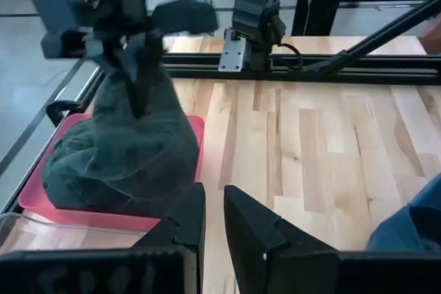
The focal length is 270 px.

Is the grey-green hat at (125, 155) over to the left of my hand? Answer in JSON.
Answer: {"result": true}
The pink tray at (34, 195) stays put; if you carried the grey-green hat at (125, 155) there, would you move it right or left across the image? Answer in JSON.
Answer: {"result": "left"}
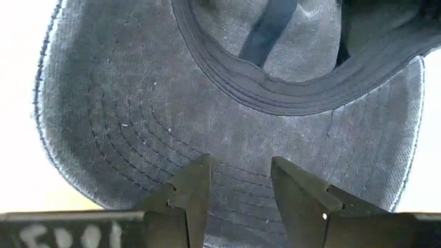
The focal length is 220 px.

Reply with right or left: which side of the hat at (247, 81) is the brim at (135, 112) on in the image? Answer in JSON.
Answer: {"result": "left"}
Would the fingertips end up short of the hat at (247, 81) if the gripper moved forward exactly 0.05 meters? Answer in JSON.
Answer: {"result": false}
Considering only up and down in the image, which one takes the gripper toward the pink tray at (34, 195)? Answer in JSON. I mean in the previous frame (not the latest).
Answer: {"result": "down"}
